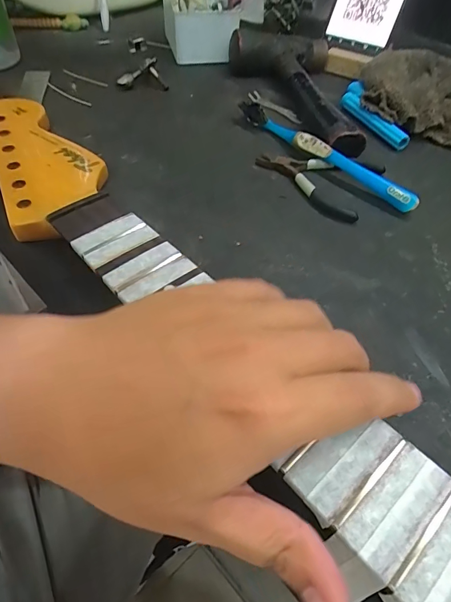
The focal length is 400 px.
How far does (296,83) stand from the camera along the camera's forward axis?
0.393 metres

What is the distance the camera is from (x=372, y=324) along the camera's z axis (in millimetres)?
240

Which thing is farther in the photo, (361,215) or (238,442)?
(361,215)

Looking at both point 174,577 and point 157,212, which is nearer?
point 157,212

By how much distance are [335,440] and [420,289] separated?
0.140 metres

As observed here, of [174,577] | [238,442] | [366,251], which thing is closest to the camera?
[238,442]

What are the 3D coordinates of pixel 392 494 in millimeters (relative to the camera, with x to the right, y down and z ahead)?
(64, 73, 153)

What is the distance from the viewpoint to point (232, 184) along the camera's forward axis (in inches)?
12.79

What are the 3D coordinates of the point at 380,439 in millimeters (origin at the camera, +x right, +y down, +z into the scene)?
(64, 57, 166)

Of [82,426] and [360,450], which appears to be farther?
[360,450]

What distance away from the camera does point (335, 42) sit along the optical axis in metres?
0.459

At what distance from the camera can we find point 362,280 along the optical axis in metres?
0.265

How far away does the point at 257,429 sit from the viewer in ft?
0.430

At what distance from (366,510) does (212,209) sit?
8.72 inches

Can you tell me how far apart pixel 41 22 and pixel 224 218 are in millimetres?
422

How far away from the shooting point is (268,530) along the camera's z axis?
0.451 ft

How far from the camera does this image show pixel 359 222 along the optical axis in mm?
298

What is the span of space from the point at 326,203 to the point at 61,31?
0.449 m

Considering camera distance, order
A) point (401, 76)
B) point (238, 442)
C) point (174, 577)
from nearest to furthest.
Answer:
point (238, 442) → point (401, 76) → point (174, 577)

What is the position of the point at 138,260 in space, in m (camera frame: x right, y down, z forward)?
(-0.048, -0.022, 0.224)

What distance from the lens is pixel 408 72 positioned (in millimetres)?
391

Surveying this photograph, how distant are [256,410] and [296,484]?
0.045 m

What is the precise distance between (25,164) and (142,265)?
5.98 inches
